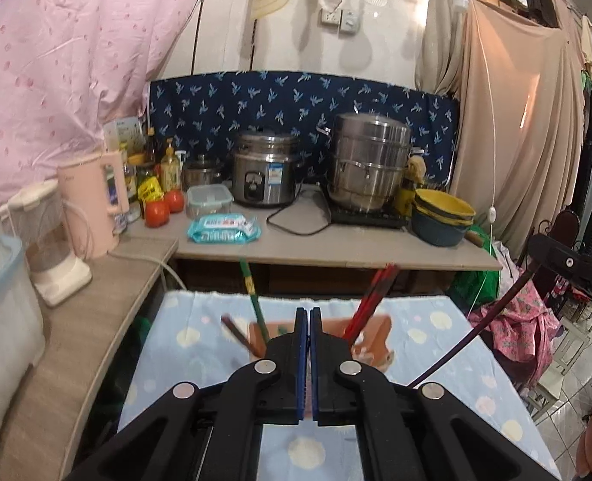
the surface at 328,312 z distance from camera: 53.0 cm
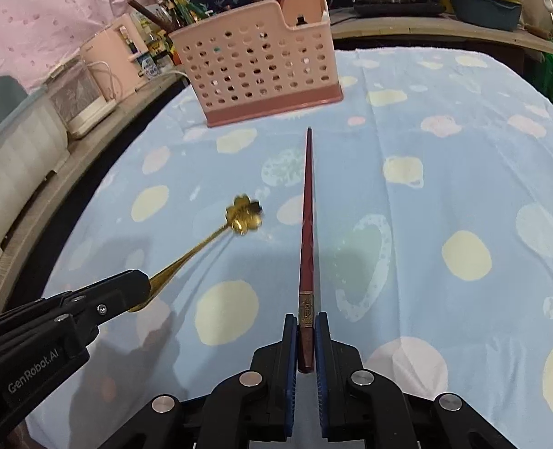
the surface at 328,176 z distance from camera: 22.7 cm
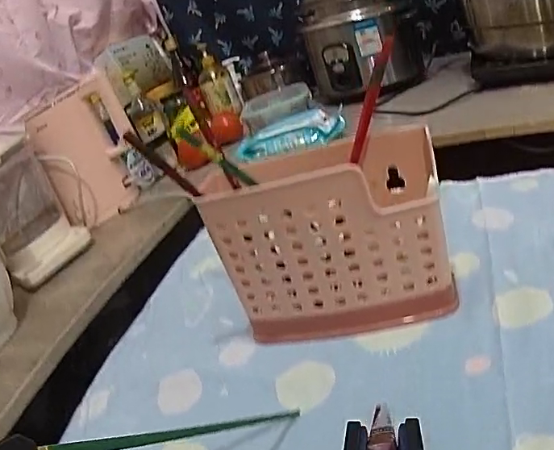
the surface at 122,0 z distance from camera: 125.9 cm
